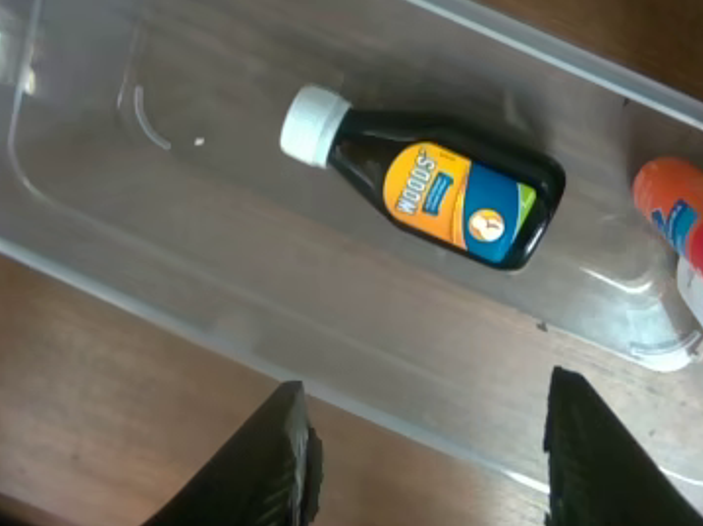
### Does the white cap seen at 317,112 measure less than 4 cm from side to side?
yes

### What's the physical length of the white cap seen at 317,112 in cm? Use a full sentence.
Along its longest axis, the white cap seen at 317,112 measures 3.0 cm.

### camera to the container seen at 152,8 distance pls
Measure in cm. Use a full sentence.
In this image, the depth of the container seen at 152,8 is roughly 28.3 cm.

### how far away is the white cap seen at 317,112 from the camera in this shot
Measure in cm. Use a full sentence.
From the look of it, the white cap seen at 317,112 is 25.0 cm from the camera.

